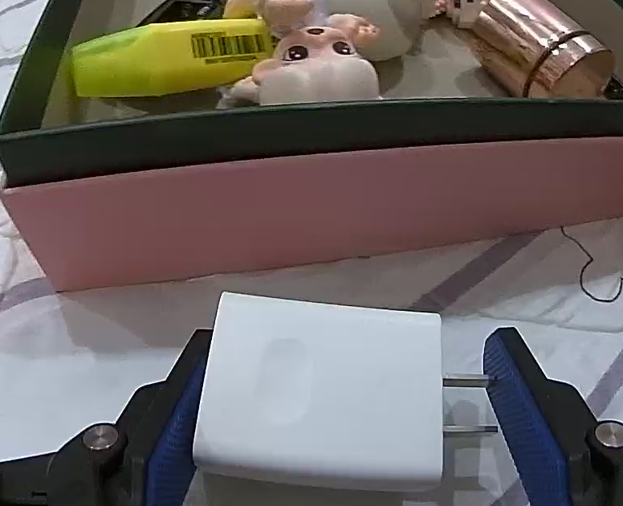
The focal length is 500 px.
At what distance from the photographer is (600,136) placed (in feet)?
0.43

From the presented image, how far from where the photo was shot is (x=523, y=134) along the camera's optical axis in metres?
0.12

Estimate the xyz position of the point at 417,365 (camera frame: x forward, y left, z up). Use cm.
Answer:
(10.2, -2.2, -2.4)

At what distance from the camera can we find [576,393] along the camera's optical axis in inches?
3.33

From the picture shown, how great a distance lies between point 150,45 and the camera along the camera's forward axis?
0.15m

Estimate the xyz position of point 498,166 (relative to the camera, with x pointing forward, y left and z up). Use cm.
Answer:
(13.0, -5.2, 2.4)

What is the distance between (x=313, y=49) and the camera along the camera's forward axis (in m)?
0.15

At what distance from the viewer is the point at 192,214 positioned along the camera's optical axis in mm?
121

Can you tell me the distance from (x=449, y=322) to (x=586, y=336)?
1.93 inches

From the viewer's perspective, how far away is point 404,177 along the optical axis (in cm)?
12.6

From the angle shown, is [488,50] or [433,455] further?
[488,50]

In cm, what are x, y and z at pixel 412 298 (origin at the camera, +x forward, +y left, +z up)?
(14.8, -3.0, -1.4)

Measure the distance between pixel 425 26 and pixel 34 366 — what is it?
0.767 ft

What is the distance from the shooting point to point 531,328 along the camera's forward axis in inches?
5.70

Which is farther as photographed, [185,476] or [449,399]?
[449,399]

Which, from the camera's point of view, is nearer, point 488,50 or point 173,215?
point 173,215

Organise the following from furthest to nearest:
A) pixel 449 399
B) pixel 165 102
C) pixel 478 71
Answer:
1. pixel 478 71
2. pixel 165 102
3. pixel 449 399

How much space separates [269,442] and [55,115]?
0.367 ft

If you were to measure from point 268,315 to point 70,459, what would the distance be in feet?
0.17

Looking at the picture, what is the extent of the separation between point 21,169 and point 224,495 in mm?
90

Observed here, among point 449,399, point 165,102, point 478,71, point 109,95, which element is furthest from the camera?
point 478,71

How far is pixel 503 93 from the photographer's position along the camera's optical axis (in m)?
0.21
